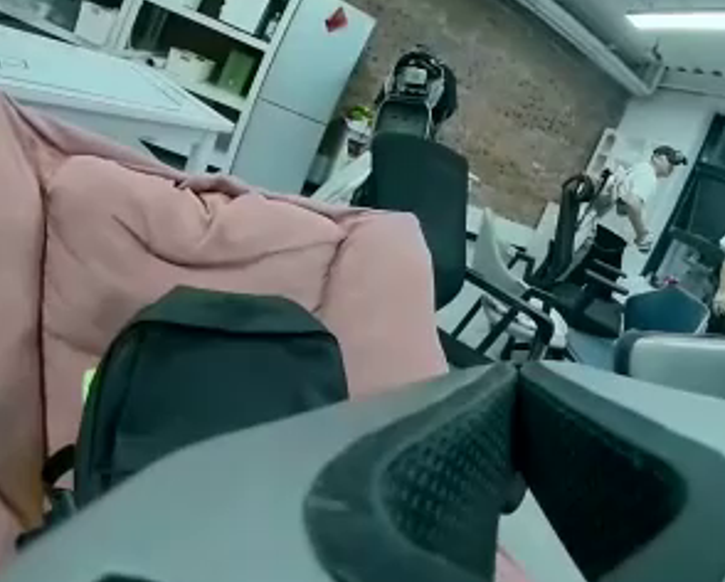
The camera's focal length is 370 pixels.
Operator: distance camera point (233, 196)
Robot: 0.53 m
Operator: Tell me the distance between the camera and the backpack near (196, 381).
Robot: 0.31 m
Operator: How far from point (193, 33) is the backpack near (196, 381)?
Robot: 3.23 m
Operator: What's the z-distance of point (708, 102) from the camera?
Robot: 2.49 m
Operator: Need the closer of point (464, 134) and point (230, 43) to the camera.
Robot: point (230, 43)
